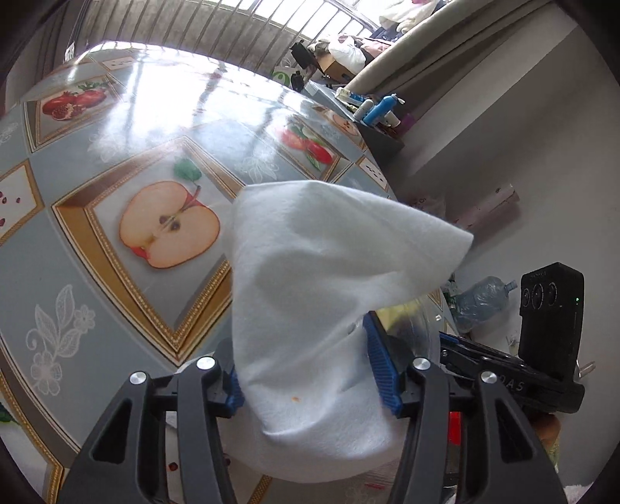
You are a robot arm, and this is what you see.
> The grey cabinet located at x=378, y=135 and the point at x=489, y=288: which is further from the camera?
The point at x=489, y=288
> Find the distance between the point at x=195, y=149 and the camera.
About 174 millimetres
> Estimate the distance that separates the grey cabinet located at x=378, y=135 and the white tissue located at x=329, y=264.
About 1073 millimetres
